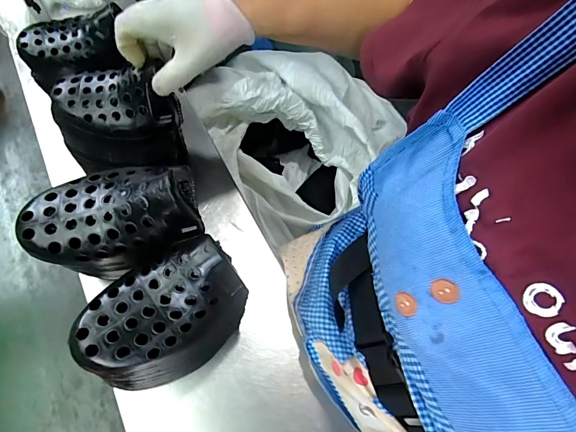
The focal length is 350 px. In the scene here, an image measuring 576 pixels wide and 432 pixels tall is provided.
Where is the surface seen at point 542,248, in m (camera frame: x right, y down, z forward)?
(0.135, 0.017, 0.190)

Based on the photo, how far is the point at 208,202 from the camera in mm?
507

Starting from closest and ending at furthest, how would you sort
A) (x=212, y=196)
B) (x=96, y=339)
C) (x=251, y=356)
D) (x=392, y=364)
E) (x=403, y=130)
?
1. (x=96, y=339)
2. (x=392, y=364)
3. (x=251, y=356)
4. (x=212, y=196)
5. (x=403, y=130)

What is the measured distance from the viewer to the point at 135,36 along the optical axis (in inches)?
13.28

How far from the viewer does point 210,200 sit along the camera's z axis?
51.0cm

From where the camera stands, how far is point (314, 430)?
1.282 feet

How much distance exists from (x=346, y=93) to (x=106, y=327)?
0.917 metres

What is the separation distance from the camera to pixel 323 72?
38.02 inches

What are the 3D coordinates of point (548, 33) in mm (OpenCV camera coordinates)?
(130, -91, 179)

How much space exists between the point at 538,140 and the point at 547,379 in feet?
0.406

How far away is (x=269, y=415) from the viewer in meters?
0.392

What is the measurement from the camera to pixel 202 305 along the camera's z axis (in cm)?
30.3

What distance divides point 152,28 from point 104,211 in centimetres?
18.4

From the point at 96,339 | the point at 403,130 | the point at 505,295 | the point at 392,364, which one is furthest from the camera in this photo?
the point at 403,130

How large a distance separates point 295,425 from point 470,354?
25.6cm

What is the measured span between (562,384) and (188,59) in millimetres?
377

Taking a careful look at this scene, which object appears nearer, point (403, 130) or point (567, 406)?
point (567, 406)

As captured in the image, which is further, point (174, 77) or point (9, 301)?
point (9, 301)

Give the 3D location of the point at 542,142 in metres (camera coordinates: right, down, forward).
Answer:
(0.132, -0.038, 0.185)

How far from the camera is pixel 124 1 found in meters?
0.709

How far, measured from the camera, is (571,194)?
0.583 ft

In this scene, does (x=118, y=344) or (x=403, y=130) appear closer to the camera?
(x=118, y=344)

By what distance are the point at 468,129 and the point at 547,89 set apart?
1.62 inches
